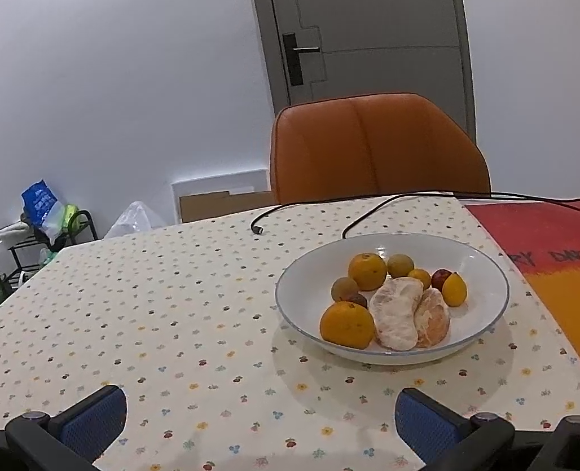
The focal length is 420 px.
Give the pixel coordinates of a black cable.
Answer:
(359, 215)

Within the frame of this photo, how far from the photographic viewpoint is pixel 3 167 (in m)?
1.902

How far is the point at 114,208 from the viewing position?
78.15 inches

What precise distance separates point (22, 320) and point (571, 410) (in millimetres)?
610

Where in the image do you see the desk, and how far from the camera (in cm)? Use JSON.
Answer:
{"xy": [162, 311], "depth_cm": 44.8}

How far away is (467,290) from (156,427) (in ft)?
0.987

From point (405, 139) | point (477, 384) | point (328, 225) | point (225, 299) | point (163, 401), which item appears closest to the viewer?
point (477, 384)

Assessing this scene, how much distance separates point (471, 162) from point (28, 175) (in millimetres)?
2078

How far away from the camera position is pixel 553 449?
64 mm

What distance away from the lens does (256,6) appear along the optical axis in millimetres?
1628

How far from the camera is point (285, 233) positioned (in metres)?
0.604

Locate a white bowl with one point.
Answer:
(392, 351)

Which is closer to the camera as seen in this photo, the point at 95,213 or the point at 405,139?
the point at 405,139

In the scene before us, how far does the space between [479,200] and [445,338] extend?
0.401 m

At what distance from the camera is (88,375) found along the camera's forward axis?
0.352 m

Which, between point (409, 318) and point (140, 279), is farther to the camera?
point (140, 279)

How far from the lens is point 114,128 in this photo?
6.035 feet

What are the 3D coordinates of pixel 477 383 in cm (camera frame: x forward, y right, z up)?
(28.3, 14.4, -10.7)

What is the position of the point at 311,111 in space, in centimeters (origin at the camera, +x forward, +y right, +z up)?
(82.5, 4.4, 25.1)

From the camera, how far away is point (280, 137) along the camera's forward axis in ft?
2.535
